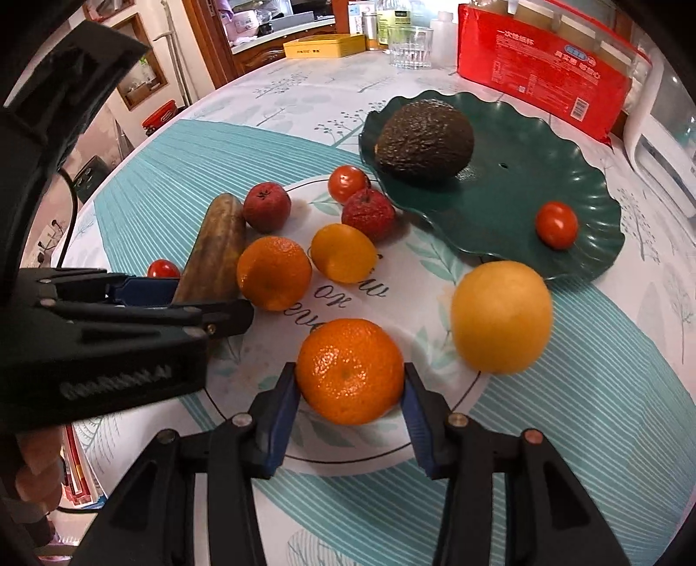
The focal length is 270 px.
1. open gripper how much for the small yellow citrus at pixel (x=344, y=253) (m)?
0.036 m
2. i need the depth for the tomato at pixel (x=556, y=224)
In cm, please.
12.8 cm
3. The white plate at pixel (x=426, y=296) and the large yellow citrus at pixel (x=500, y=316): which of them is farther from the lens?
The white plate
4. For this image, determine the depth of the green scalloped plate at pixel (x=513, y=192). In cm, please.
16.7 cm
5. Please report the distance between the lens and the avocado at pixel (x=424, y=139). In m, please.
0.141 m
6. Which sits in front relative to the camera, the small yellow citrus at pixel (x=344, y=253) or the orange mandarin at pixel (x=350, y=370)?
The orange mandarin
